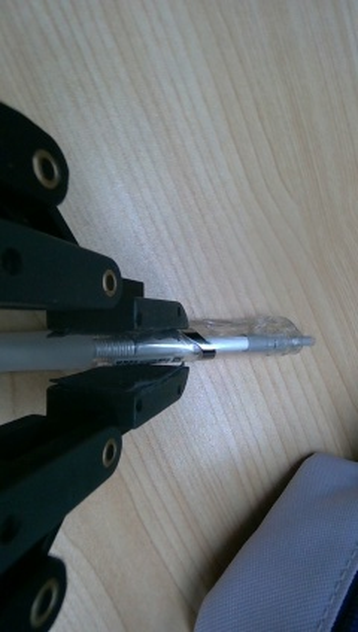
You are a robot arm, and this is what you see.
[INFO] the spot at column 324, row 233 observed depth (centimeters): 15.8
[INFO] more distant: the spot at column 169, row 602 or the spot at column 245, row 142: spot at column 245, row 142
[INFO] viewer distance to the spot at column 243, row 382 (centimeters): 13.4
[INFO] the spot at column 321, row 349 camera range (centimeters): 15.4
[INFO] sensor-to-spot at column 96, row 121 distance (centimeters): 11.1
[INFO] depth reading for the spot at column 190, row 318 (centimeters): 11.5
